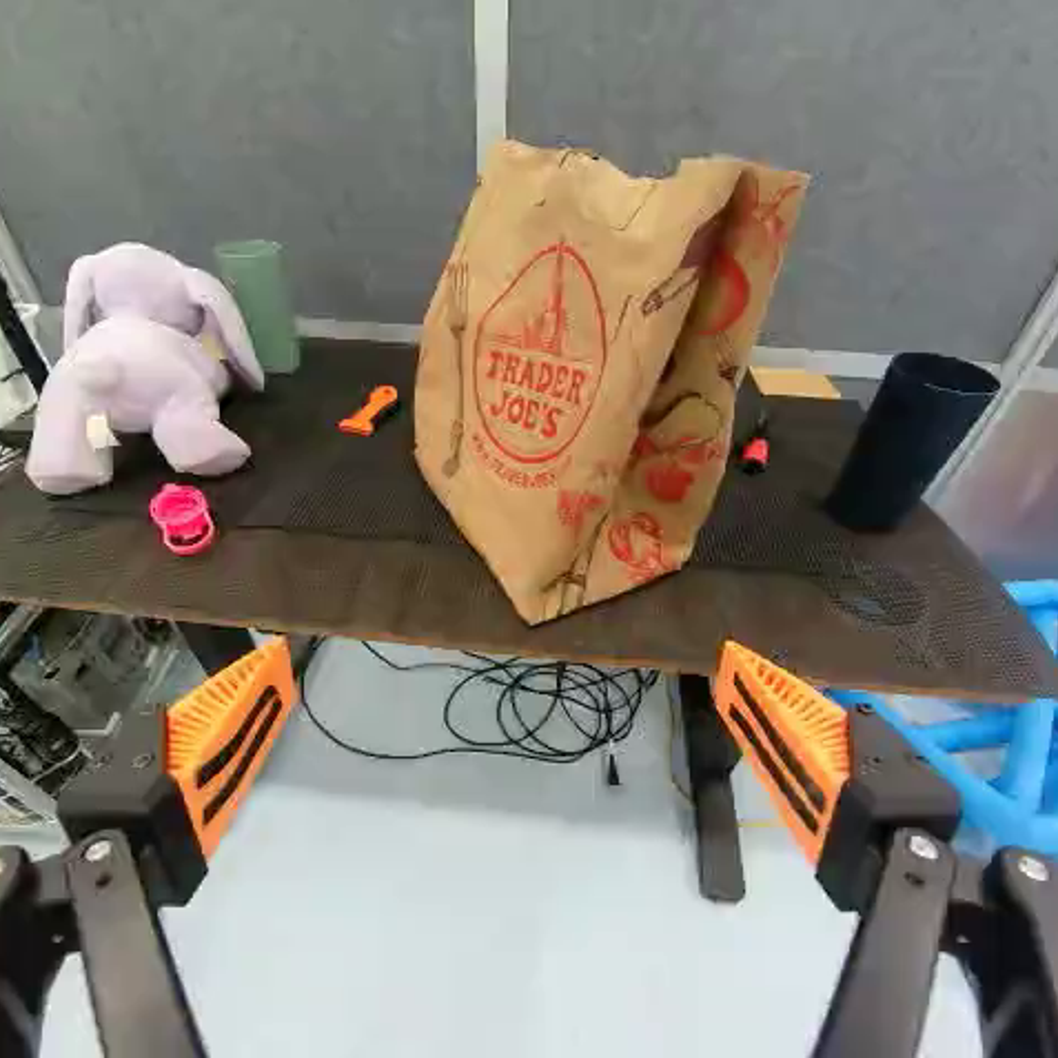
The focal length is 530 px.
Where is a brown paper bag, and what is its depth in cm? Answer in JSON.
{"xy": [555, 382], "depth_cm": 44.9}
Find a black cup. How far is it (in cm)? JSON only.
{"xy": [903, 442], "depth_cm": 48.8}
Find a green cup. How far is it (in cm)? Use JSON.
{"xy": [258, 307], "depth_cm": 73.8}
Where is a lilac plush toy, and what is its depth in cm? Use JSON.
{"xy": [140, 371], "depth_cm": 55.4}
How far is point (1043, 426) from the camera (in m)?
0.91
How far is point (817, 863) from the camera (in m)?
0.12
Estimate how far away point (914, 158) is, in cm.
70.4
